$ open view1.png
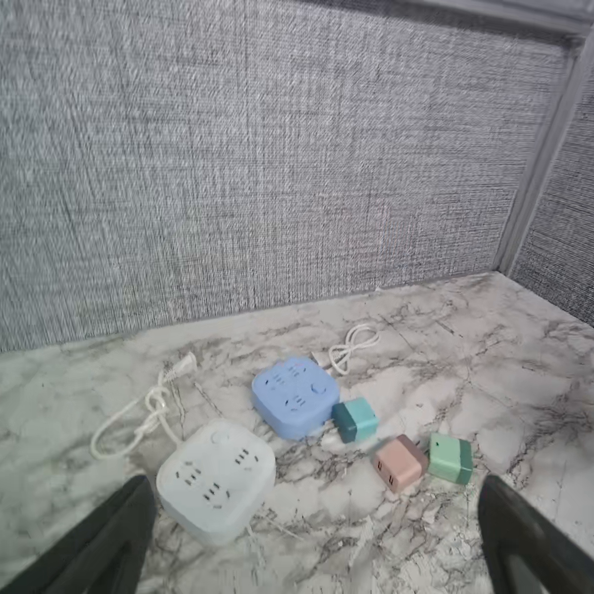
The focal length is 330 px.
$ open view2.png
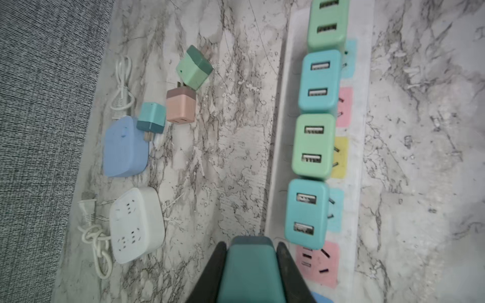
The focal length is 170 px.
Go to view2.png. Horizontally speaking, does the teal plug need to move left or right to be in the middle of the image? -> Right
